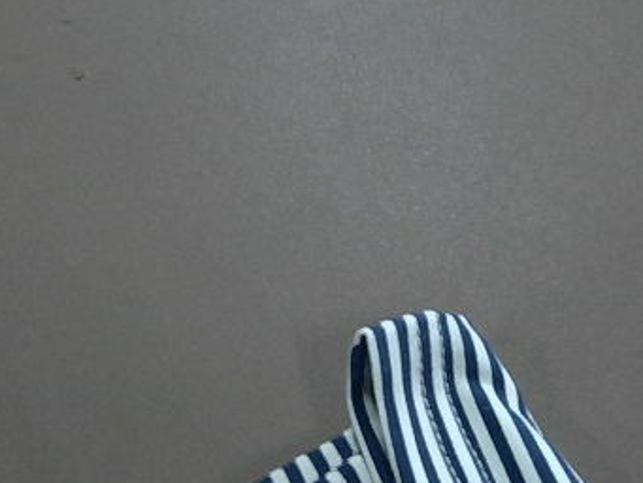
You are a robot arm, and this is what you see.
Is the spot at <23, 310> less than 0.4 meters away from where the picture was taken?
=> yes
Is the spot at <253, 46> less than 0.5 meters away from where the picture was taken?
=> yes
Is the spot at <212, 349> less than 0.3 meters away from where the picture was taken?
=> yes
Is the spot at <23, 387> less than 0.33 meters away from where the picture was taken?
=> yes
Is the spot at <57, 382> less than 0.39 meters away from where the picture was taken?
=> yes
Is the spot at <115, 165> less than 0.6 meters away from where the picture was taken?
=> yes
